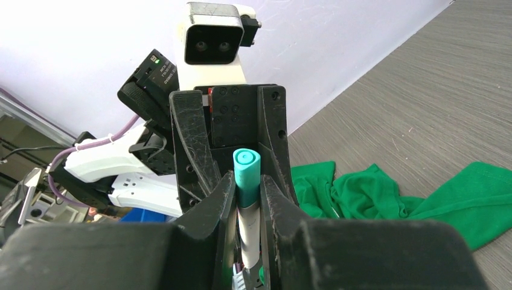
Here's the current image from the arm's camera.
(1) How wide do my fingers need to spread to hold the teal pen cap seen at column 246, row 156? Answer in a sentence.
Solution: The width across the teal pen cap seen at column 246, row 156 works out to 1.2 centimetres.
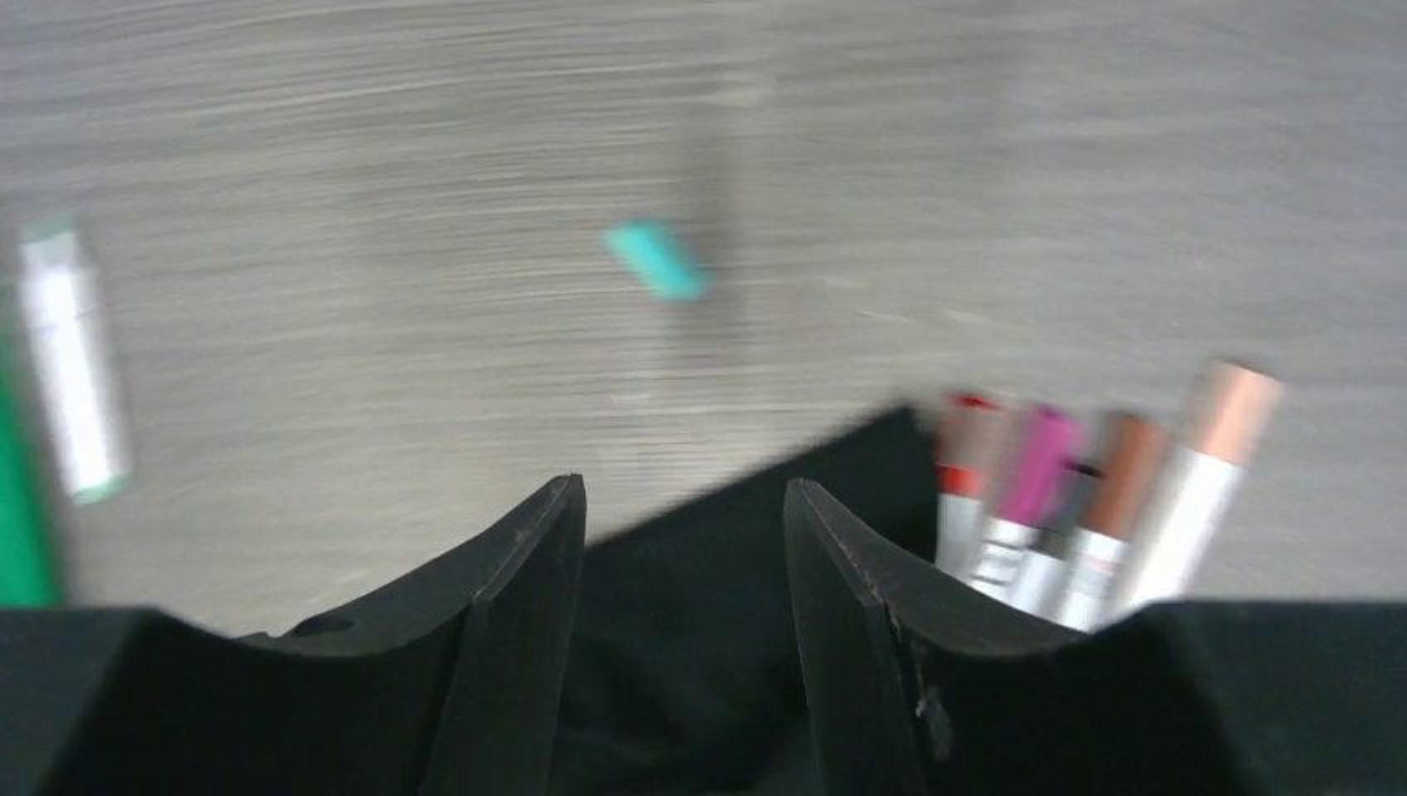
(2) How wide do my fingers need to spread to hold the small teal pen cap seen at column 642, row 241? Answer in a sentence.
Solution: The width across the small teal pen cap seen at column 642, row 241 works out to 1.9 centimetres.
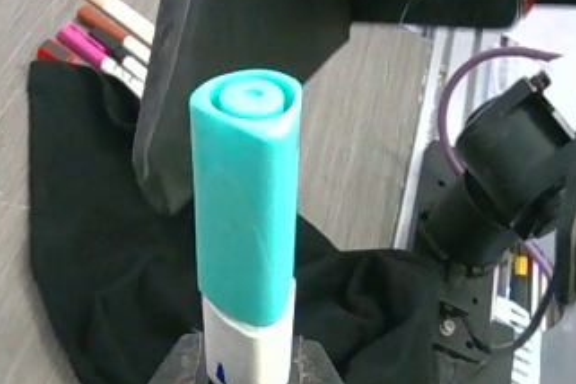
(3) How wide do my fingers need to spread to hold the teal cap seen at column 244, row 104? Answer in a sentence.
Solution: The width across the teal cap seen at column 244, row 104 works out to 1.2 centimetres.
